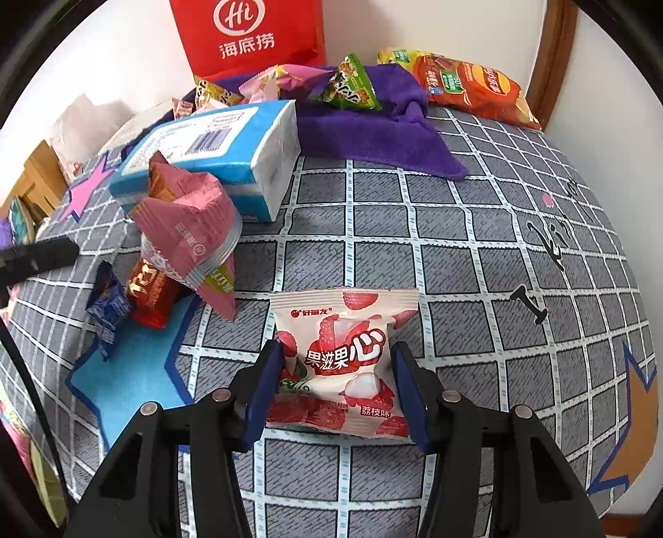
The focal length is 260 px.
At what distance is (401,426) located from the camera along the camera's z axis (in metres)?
0.10

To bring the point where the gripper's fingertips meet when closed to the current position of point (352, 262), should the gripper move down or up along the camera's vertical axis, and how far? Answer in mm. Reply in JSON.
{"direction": "up", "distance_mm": 48}

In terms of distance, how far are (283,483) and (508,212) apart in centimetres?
23.8

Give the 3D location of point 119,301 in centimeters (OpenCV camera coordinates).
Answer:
(-14.1, 1.3, 12.1)

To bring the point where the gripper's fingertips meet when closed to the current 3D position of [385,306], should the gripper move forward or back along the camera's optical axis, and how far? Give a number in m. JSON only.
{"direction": "back", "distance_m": 0.018}

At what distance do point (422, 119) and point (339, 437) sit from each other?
0.760ft

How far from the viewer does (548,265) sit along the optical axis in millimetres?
144

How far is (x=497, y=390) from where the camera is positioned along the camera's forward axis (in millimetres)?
108

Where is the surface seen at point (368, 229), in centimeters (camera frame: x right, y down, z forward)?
(2.1, -3.5, 16.5)

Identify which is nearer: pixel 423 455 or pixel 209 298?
pixel 423 455

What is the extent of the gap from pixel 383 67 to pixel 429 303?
34.0cm

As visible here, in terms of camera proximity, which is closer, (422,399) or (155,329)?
(422,399)

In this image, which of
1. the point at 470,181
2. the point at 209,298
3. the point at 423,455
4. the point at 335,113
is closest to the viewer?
the point at 423,455

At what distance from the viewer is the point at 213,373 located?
0.394 ft

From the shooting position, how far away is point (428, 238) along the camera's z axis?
160mm

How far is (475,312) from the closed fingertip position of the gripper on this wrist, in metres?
0.08

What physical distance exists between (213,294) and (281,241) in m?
0.06

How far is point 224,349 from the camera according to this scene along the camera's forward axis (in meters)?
0.13

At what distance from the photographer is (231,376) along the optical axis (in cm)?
11.9

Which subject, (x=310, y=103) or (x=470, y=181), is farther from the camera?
(x=310, y=103)

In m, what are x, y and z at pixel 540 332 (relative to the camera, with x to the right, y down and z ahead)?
(0.128, 0.032, 0.120)

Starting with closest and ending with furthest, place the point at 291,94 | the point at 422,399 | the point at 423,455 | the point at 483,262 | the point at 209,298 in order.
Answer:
1. the point at 422,399
2. the point at 423,455
3. the point at 209,298
4. the point at 483,262
5. the point at 291,94

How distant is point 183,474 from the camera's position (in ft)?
0.30

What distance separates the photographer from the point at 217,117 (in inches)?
6.00

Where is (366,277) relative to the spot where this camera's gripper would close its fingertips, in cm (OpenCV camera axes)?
(1.6, -3.9, 2.0)

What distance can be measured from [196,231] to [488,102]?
37.3cm

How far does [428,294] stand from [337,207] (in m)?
0.09
